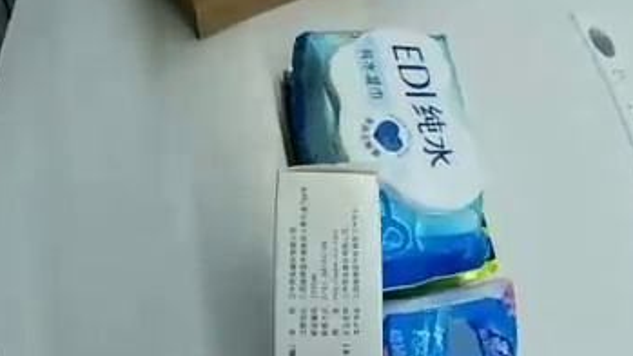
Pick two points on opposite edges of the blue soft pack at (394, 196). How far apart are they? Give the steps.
Actual span ≈ 13.8 cm
Opposite edges: (359, 33), (414, 286)
Span in pixels = √((414 - 359)² + (286 - 33)²) = 259 px
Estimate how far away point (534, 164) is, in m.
0.263
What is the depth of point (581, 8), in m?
0.340
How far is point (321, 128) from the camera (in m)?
0.189
